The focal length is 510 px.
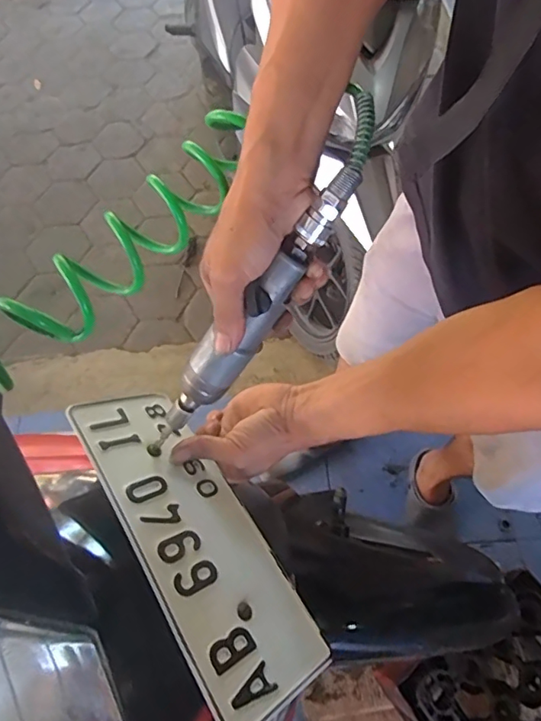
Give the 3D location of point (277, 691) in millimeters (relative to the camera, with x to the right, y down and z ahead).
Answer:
(4, 225, 374)

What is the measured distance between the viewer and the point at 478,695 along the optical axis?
36.25 inches

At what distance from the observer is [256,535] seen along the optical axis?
1.491ft

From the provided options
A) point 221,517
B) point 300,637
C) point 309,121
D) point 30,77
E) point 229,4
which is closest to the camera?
point 309,121

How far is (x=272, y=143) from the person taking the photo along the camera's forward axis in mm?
318

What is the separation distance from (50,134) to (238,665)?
7.250ft

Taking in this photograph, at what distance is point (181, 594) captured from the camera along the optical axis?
1.257ft

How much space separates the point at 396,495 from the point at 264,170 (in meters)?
1.098

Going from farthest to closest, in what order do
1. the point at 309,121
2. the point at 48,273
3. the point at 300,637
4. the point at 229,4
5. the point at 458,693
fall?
1. the point at 48,273
2. the point at 229,4
3. the point at 458,693
4. the point at 300,637
5. the point at 309,121

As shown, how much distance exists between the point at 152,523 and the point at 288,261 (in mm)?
228

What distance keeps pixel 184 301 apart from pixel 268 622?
4.314ft

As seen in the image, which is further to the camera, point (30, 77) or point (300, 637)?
point (30, 77)

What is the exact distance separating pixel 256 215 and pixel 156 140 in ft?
6.136

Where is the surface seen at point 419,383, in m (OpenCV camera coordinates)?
(0.107, 0.015, 0.377)

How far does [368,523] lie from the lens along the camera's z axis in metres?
1.222

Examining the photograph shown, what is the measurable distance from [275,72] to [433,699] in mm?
972

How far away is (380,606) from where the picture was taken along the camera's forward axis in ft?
2.282

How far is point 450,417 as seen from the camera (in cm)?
37.0

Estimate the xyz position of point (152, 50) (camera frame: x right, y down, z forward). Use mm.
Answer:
(-532, -1402, 2168)

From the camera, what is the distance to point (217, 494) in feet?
1.515

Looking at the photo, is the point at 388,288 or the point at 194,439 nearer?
the point at 194,439

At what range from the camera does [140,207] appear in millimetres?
1783

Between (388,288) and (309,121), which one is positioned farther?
(388,288)
